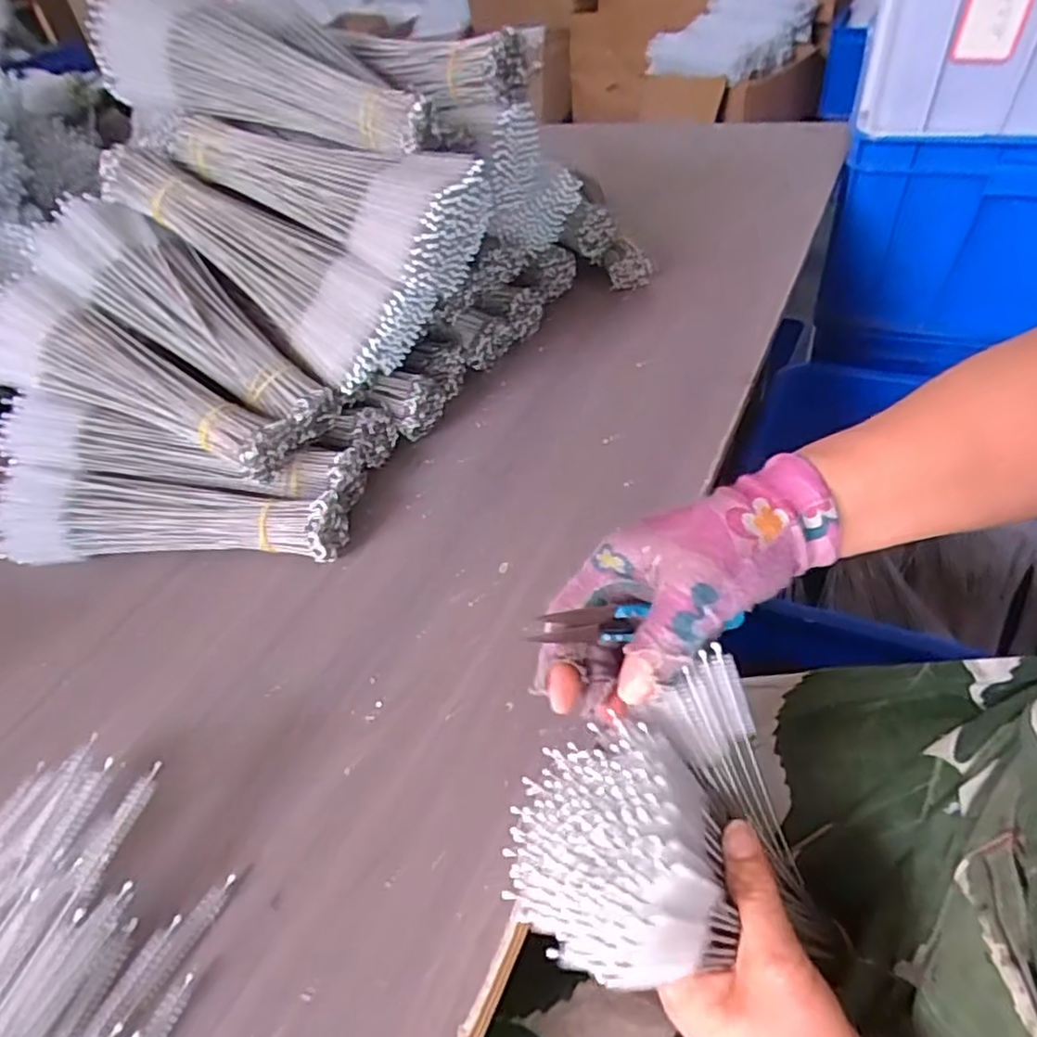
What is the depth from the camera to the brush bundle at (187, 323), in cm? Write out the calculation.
Edge pixels: (43, 223), (336, 415)
Physical size parallel to the image plane ~ 25.5 cm
Apparent size = sqrt((336 - 43)**2 + (415 - 223)**2) = 350 px
Focal length ~ 670 px
Depth = focal length * physical size / apparent size = 670 * 25.5 / 350 = 48.8 cm
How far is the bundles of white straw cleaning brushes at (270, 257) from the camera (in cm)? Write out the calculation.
Edge pixels: (101, 191), (485, 203)
Physical size parallel to the image plane ~ 28.9 cm
Apparent size = sqrt((485 - 101)**2 + (203 - 191)**2) = 384 px
Depth = focal length * physical size / apparent size = 670 * 28.9 / 384 = 50.4 cm
